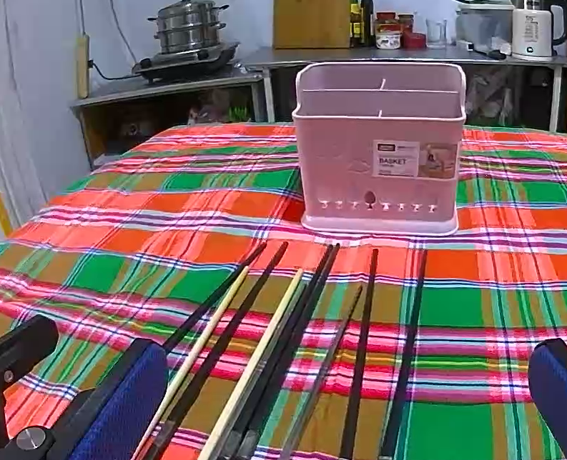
Any idea how far the basket at <380, 151> is from pixel <458, 272>, in cm? Number only. 11.9
Is pixel <196, 449> farther from the camera than the basket at <380, 151>? Return a boolean. False
What's the camera's distance to pixel <334, 241>, in cm? Number only. 38.7
Report the depth value at pixel <29, 248>. Use cm. Number only. 43.9
How far back from the lens is pixel <458, 272>, in cm? Number only. 32.3
How far away from the viewer does pixel <222, 113> sit, in cm? Number only. 149.9
What's the camera depth reading for pixel <43, 196>, in cm? Number only. 139.0
Tell me the distance from the viewpoint to pixel <401, 3>. Use cm. Number only. 159.3
